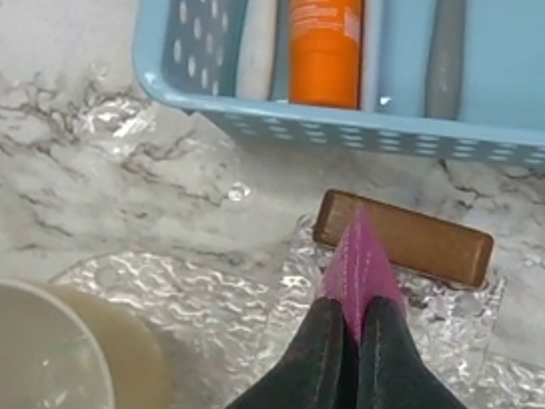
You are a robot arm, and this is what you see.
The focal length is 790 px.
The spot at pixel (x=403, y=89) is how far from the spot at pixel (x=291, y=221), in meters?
0.076 m
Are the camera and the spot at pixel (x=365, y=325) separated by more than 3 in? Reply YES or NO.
YES
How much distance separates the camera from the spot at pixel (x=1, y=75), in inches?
14.7 in
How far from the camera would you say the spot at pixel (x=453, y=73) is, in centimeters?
33.1 cm
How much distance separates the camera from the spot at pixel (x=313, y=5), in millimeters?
326 mm
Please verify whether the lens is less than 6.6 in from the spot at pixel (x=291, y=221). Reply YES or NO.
NO
